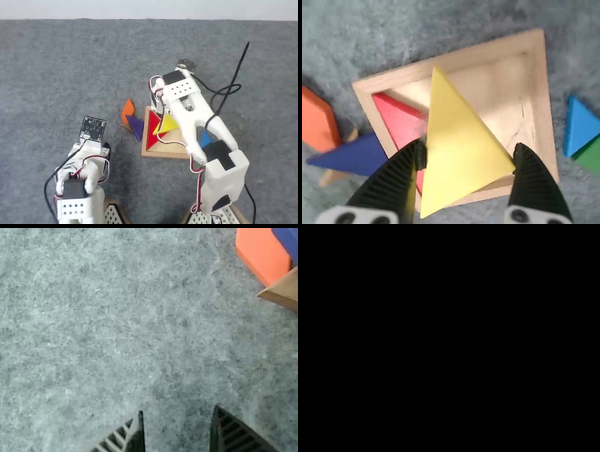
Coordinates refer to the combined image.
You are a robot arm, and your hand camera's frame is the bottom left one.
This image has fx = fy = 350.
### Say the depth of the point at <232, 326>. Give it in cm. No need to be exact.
About 15 centimeters

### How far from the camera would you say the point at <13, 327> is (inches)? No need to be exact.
About 7 inches

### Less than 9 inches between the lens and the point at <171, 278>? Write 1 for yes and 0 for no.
1

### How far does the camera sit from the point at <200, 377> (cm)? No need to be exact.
About 15 centimeters

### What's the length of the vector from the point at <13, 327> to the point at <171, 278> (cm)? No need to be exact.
About 8 centimeters

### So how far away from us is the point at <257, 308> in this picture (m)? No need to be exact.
About 0.15 meters

